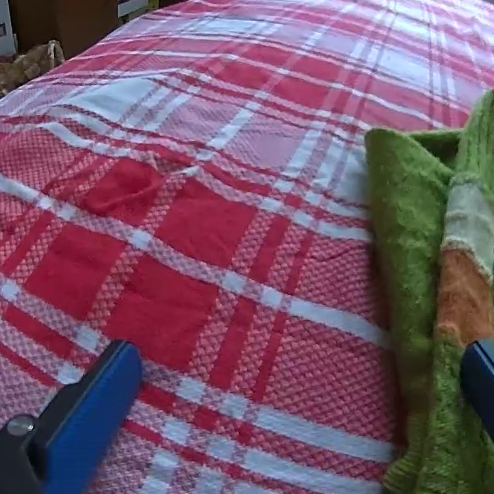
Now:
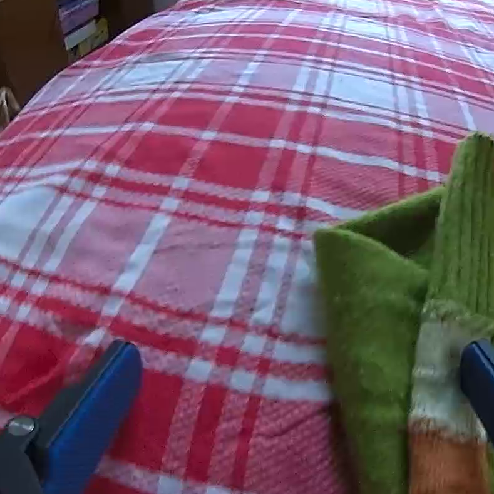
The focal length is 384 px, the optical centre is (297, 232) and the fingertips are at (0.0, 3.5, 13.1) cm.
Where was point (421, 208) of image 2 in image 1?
[446, 137]
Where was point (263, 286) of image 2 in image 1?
[323, 165]
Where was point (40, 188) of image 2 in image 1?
[141, 80]
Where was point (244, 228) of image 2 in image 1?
[310, 129]
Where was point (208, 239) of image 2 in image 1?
[282, 131]
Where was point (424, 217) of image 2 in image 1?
[449, 144]
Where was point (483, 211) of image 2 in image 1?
out of view
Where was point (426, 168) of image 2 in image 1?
[451, 126]
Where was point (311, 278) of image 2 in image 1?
[358, 169]
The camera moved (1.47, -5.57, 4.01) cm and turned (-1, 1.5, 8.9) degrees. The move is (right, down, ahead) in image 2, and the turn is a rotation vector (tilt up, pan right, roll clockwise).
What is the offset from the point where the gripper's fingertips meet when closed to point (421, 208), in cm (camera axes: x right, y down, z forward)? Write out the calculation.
Match in image 1: (446, 137)
Lens distortion: too large to triangulate
Estimated depth ≈ 15.1 cm
Right of the camera ≈ 5.1 cm
Down from the camera ≈ -1.0 cm
Offset = (right, down, depth) − fingertips = (5.1, -1.0, 15.1) − (0.0, 3.5, 13.1) = (5.1, -4.5, 2.0) cm
Is that point where the fingertips would close? no
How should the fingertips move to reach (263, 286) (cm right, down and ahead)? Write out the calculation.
Match in image 1: (323, 165)
Lens distortion: small
With the camera's turn undone = (323, 165) rotated by (1, -1.5, -8.9) degrees = (302, 156)
Parallax in y = 156 − 286 = -130 px
Pixels from centre = 156 − 232 = -76 px
Depth = (focal length × move down − pixels from centre × move ahead) / parallax = (384 × (-5.57) − (-76) × 4.01) / (-130) = (-2138.88 − (-304.76)) / (-130) = -1834.12 / (-130) = 14.1 cm
Right of the camera = (x − centre x) × depth / focal length = (263 − 297) × 14.1 / 384 = -1.2 cm
Down from the camera = (y − centre y) × depth / focal length = (286 − 232) × 14.1 / 384 = 2.0 cm
Offset = (right, down, depth) − fingertips = (-1.2, 2.0, 14.1) − (0.0, 3.5, 13.1) = (-1.2, -1.5, 1.0) cm
Is that point where the fingertips would close? no
